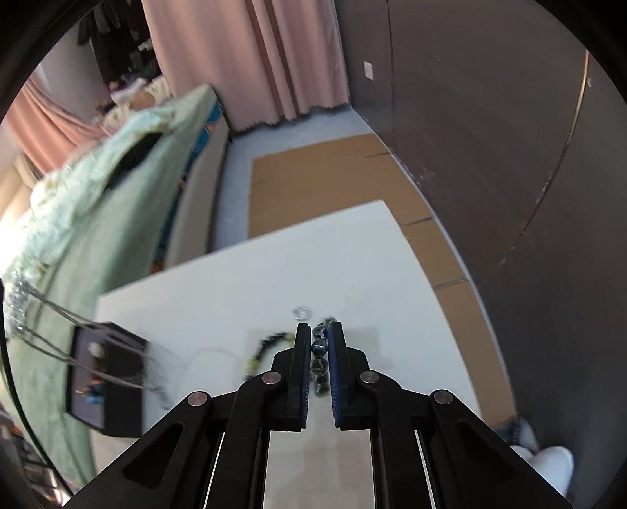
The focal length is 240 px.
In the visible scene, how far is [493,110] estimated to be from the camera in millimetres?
325

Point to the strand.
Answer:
[267,347]

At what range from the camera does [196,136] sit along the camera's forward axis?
0.78m

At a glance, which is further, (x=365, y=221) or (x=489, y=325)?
(x=489, y=325)

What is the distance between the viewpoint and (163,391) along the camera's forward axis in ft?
0.63

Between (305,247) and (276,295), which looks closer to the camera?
(276,295)

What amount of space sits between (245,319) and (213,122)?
1219mm

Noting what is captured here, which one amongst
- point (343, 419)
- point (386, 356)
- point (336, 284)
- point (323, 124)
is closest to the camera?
point (343, 419)

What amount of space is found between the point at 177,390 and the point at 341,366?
0.20m

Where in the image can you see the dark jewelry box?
(106, 407)

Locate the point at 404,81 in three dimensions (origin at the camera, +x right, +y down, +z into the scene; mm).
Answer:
(312, -673, 625)

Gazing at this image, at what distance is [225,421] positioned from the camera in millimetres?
63

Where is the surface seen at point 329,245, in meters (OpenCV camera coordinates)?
(0.013, -0.025, 0.245)

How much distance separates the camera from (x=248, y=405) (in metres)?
0.06

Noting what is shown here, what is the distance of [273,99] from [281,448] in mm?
1581

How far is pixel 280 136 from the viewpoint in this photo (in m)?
1.29

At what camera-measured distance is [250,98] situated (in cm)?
116.3

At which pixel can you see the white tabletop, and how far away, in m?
(235,282), 0.245 m

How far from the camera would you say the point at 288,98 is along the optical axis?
46.67 inches

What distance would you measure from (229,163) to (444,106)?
114.4 centimetres
